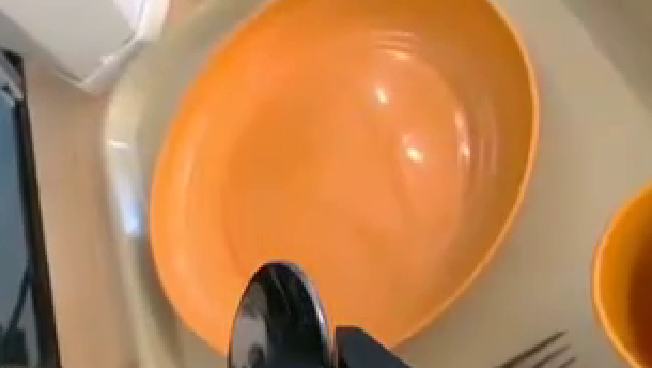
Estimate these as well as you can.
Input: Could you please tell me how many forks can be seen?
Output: There is one fork, partly in view.
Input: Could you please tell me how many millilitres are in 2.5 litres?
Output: There are 2,500 millilitres in 2.5 litres.
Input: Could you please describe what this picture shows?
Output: A shallow orange dish sits on a pale tray, with the tines of a fork and part of an orange cup-like container at the right, and a shiny black rounded tip at the bottom edge.
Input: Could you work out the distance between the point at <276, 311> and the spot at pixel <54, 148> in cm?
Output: About 54 centimetres.
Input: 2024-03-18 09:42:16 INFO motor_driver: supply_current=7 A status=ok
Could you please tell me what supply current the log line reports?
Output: The log line reports a supply current of 7 A.
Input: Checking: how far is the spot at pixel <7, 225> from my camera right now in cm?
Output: About 206 centimetres.
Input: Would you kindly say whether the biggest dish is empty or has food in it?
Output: The biggest dish is empty.
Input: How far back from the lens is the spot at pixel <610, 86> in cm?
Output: About 37 centimetres.
